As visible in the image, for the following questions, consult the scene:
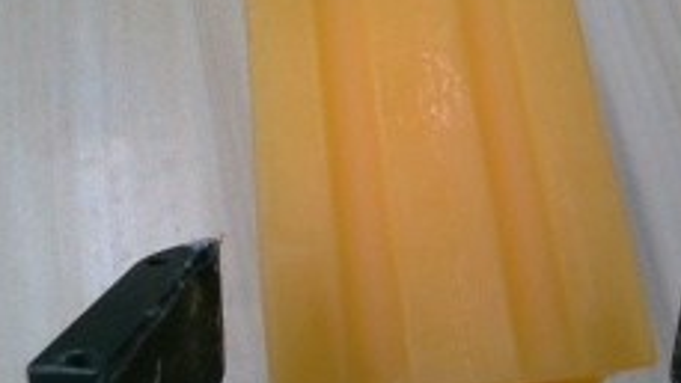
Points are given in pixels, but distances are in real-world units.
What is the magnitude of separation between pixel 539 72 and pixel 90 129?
16.5 centimetres

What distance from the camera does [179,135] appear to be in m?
0.230

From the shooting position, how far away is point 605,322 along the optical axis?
114 mm

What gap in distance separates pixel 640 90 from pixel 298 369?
0.167m

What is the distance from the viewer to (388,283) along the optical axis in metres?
0.119

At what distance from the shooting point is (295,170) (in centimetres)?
12.8

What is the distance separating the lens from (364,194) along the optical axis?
4.95 inches

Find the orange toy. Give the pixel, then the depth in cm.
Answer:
(441, 155), 12.6 cm

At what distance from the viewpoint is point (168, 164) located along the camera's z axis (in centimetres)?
22.7

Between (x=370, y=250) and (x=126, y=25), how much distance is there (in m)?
0.168

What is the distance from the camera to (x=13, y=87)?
243 mm

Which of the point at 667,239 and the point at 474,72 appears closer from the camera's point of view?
the point at 474,72

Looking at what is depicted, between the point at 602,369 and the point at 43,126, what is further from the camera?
the point at 43,126

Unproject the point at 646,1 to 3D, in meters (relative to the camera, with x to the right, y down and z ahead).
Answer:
(0.111, -0.069, 0.231)

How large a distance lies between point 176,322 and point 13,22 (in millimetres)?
214

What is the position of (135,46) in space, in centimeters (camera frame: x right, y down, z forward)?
(-7.4, -5.3, 24.4)

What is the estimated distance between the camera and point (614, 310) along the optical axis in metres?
0.114

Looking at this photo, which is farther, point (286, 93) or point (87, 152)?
point (87, 152)
